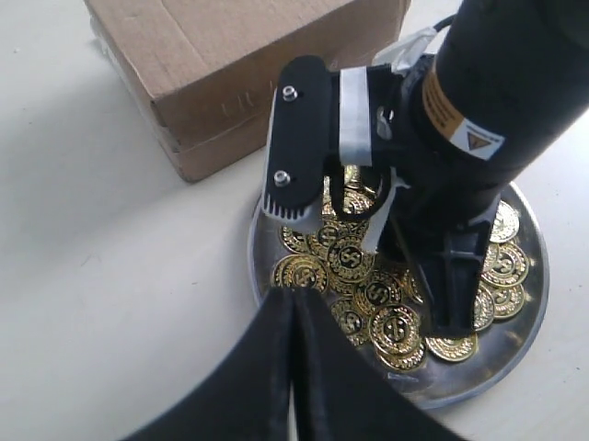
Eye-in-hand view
1. Find the depth of the spot at pixel (121, 178). (in centimetres)
35.8
2. distance camera the spot at pixel (219, 108)
(in centimetres)
29.2
3. Compute the depth of the spot at pixel (167, 214) in camera coordinates. (in centimetres)
34.3
